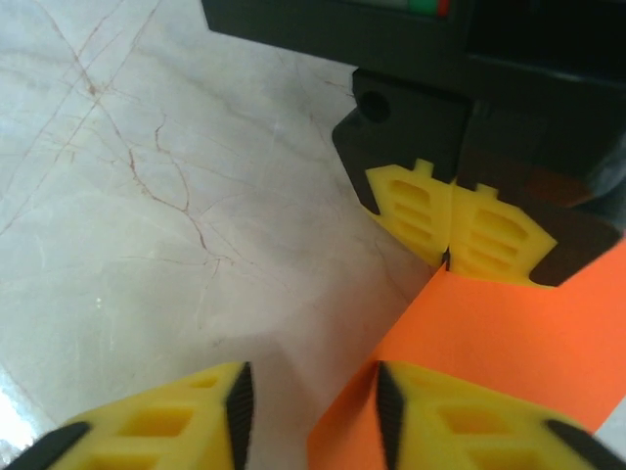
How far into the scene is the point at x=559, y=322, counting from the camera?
The camera is 14.8 centimeters from the point at x=559, y=322.
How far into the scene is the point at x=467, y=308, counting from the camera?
The camera is 13.5 centimeters from the point at x=467, y=308.
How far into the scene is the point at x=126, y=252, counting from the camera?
The camera is 10.2 centimeters from the point at x=126, y=252.
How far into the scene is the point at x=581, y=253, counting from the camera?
The camera is 6.7 centimeters from the point at x=581, y=253.
